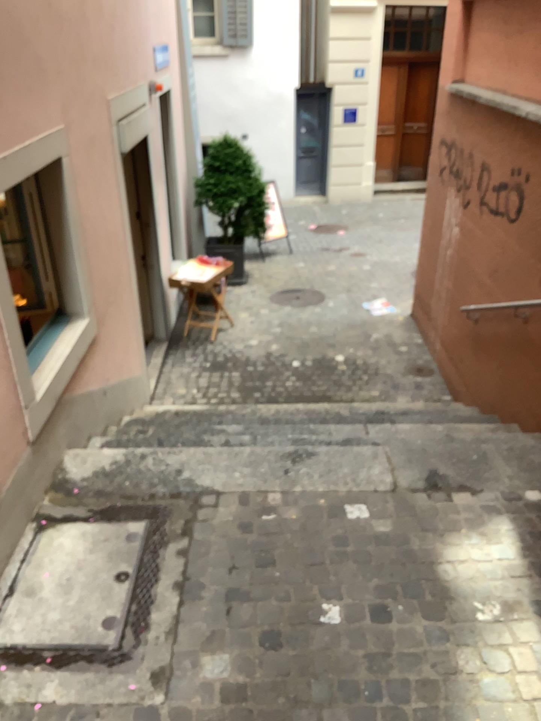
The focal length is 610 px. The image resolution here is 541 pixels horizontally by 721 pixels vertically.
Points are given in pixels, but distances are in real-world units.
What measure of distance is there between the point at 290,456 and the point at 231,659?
1290mm

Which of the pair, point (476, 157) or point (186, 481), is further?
point (476, 157)

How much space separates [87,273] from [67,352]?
0.90 m

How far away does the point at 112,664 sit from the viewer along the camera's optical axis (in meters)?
2.14

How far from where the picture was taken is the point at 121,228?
4.41m

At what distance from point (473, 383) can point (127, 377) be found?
8.67ft

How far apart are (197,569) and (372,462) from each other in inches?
44.9

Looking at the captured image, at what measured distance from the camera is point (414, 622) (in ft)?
7.49

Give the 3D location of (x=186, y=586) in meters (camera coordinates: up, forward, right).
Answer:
(-0.95, 2.46, -0.34)

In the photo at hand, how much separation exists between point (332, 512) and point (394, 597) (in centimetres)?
55

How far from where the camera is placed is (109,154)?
429 centimetres

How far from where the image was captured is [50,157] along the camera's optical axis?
308 centimetres

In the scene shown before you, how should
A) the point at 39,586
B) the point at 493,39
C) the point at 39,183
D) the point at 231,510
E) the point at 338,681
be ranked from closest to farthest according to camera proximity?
1. the point at 338,681
2. the point at 39,586
3. the point at 231,510
4. the point at 39,183
5. the point at 493,39

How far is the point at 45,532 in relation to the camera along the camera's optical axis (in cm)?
273

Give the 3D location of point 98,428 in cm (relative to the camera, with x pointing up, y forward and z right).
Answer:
(-49, 397, -111)

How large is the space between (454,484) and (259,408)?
200 cm

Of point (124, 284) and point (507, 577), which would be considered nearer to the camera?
point (507, 577)

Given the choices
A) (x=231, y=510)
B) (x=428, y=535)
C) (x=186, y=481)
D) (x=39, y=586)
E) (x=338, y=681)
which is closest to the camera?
(x=338, y=681)

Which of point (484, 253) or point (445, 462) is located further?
point (484, 253)

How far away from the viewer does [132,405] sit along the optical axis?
4668 mm

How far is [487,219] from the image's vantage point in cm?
441

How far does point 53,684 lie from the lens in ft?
6.78

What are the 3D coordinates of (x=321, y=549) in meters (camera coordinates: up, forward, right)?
(-0.85, 2.64, 0.23)
